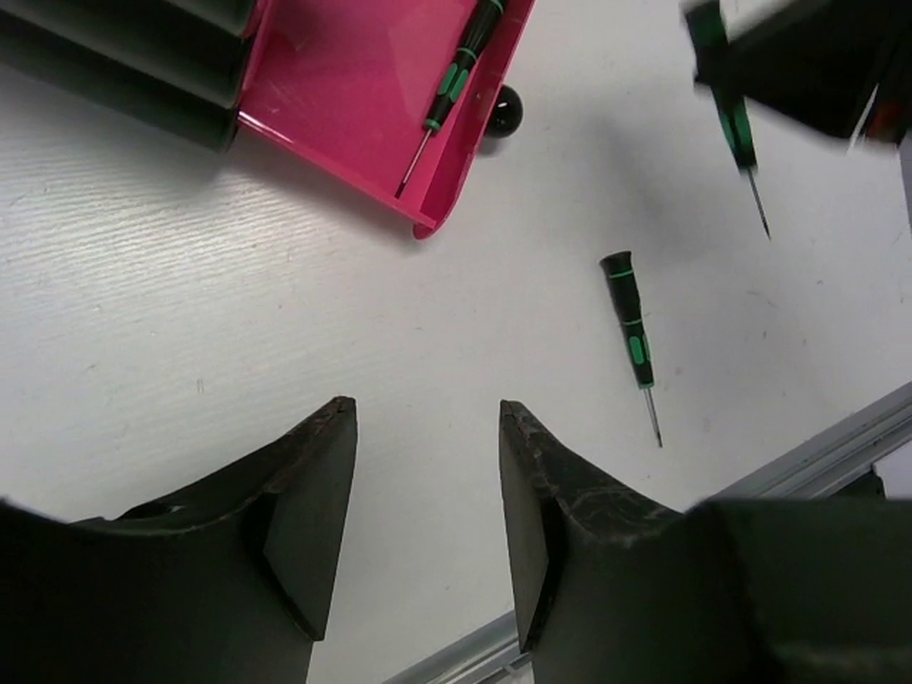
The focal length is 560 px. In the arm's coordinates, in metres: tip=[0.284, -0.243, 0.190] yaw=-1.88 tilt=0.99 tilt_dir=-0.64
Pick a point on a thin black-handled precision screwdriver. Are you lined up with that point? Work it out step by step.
Thin black-handled precision screwdriver: at (619, 264)
Spot straight below the gripper: (297, 385)
Offset right in the picture ≈ 0.211 m
Offset up in the picture ≈ 0.079 m
Picture right, in the arm's axes = (cos(yaw), sin(yaw)) = (cos(-1.88), sin(-1.88)) = (-0.304, -0.953)
Picture up, in the arm's axes = (-sin(yaw), cos(yaw)) = (0.953, -0.304)
Move = offset right × picture right + offset up × picture up = 0.211 × (-0.304, -0.953) + 0.079 × (0.953, -0.304) = (0.011, -0.225) m
New position = tip + move = (0.284, -0.243) + (0.011, -0.225) = (0.295, -0.468) m
Length of the move = √(0.011² + (-0.225)²) = 0.225 m
Lined up (within 0.02 m)? 0.225 ≥ 0.02, so no
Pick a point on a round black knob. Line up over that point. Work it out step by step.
Round black knob: at (505, 120)
Spot straight below the gripper: (297, 385)
Offset right in the picture ≈ 0.110 m
Offset up in the picture ≈ 0.153 m
Picture right, in the arm's axes = (cos(yaw), sin(yaw)) = (cos(-1.88), sin(-1.88)) = (-0.304, -0.953)
Picture up, in the arm's axes = (-sin(yaw), cos(yaw)) = (0.953, -0.304)
Move = offset right × picture right + offset up × picture up = 0.110 × (-0.304, -0.953) + 0.153 × (0.953, -0.304) = (0.112, -0.151) m
New position = tip + move = (0.284, -0.243) + (0.112, -0.151) = (0.396, -0.394) m
Length of the move = √(0.112² + (-0.151)²) = 0.188 m
Already lined up (within 0.02 m)? 0.188 ≥ 0.02, so no
